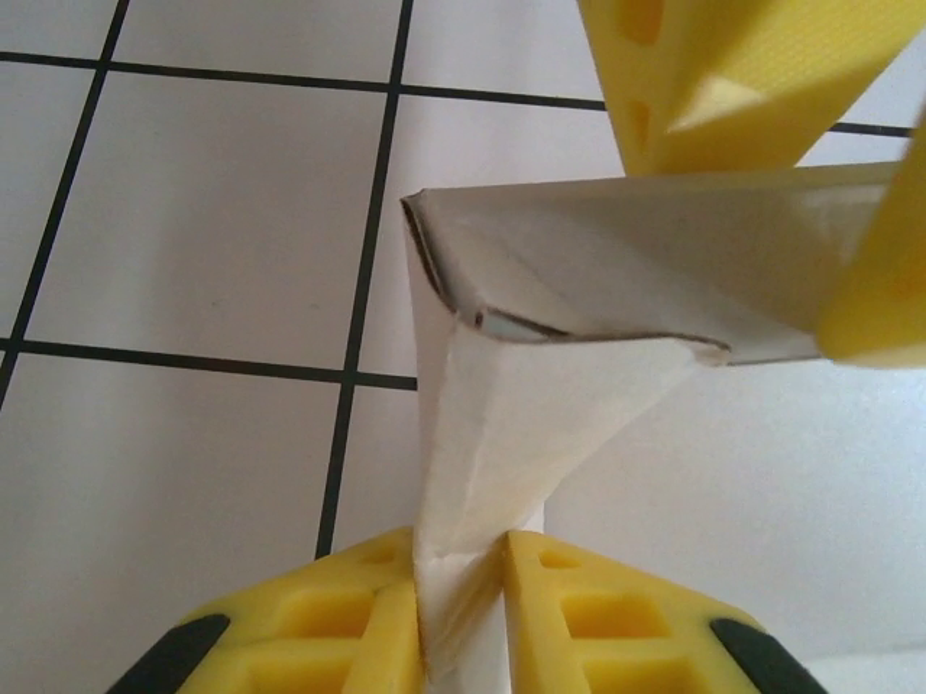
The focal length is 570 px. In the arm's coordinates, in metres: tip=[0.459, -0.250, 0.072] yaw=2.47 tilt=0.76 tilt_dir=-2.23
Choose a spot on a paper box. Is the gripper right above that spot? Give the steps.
Paper box: at (608, 276)
Where the gripper would land: (468, 558)
Error right in the picture ≈ 0.015 m
Error up in the picture ≈ 0.030 m
Picture right, in the arm's axes = (cos(yaw), sin(yaw)) = (cos(2.47), sin(2.47)) = (-0.783, 0.622)
Picture up, in the arm's axes = (-sin(yaw), cos(yaw)) = (-0.622, -0.783)
Move = error right * picture right + error up * picture up = 0.015 * (-0.783, 0.622) + 0.030 * (-0.622, -0.783) = (-0.030, -0.014) m
Goal = tip + move = (0.459, -0.250) + (-0.030, -0.014) = (0.429, -0.264) m
Length of the move = sqrt((-0.030)^2 + (-0.014)^2) = 0.033 m
Lined up (within 0.02 m)? 0.033 >= 0.02, so no
